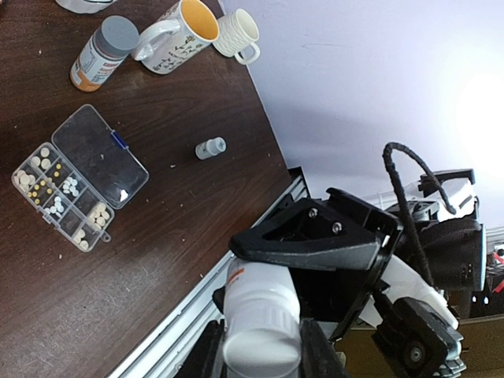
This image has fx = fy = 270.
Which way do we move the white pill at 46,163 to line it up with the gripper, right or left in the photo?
Right
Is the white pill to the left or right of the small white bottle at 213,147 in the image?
Left
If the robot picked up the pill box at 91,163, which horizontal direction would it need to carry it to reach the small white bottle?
Right
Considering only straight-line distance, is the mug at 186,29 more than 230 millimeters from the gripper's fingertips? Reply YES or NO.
YES
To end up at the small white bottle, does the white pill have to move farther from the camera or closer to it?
Farther
